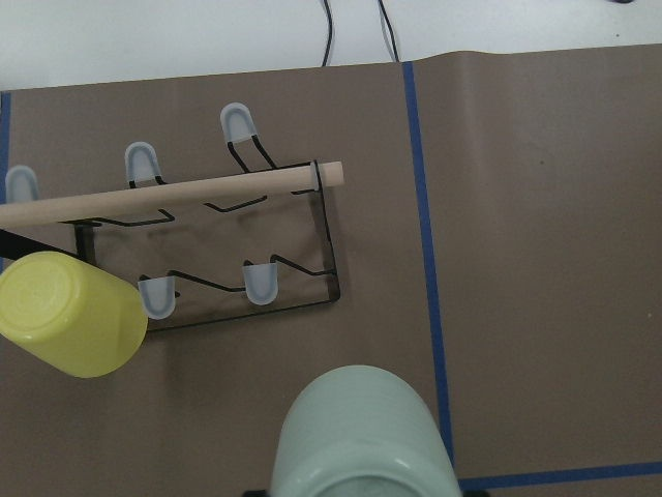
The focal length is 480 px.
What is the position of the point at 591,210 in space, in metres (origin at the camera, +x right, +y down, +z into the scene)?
(0.248, -0.038, 0.458)

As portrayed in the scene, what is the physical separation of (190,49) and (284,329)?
1.264 ft

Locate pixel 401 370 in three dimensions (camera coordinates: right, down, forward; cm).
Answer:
(6.4, 10.8, 43.4)

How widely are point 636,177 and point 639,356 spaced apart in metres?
0.170

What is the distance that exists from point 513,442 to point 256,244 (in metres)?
0.292

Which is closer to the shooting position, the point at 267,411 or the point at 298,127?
the point at 267,411

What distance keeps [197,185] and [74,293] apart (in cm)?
9.8

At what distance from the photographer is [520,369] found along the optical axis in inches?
17.11

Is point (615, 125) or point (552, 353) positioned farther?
point (615, 125)

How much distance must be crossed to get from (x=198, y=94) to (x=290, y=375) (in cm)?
28.8

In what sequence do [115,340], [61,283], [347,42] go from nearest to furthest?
[61,283], [115,340], [347,42]

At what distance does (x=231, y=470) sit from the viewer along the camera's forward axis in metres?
0.421

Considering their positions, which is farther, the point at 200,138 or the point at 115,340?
the point at 200,138

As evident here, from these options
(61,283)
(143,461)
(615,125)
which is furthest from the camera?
(615,125)

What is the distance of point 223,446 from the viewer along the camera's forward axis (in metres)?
0.424

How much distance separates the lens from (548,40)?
60.3 centimetres

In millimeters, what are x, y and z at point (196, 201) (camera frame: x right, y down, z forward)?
(-78, -29, 279)

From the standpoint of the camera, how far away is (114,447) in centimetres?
42.3

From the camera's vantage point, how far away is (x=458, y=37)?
0.603m

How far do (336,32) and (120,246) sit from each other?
1.219 feet

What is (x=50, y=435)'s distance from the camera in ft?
1.394

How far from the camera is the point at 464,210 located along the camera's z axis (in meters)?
0.458

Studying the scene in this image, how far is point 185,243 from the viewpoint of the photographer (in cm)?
45.2
